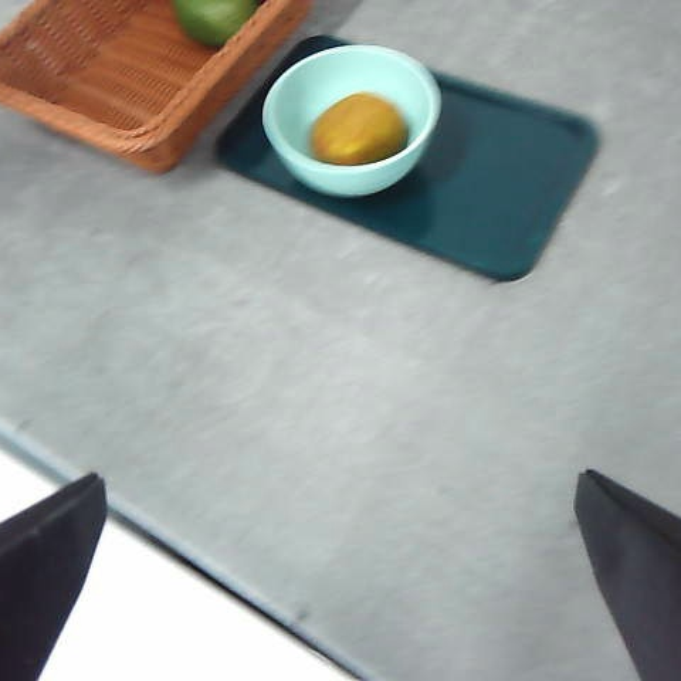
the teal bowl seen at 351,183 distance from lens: 45 cm.
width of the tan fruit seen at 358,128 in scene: 7 cm.
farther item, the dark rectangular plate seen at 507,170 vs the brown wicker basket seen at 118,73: The brown wicker basket.
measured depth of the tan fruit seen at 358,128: 45 cm.
